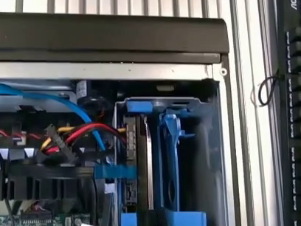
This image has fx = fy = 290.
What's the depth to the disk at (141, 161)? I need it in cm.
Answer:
I'd say 19.4cm.
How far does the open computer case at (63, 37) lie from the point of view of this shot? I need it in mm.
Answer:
Close to 185mm.
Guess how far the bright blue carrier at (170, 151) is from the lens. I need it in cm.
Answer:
It's about 22.5cm away.
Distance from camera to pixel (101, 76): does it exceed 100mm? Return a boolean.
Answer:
true
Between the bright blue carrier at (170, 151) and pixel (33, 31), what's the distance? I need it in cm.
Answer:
12.8cm or so.
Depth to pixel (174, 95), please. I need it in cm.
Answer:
Close to 20.8cm.
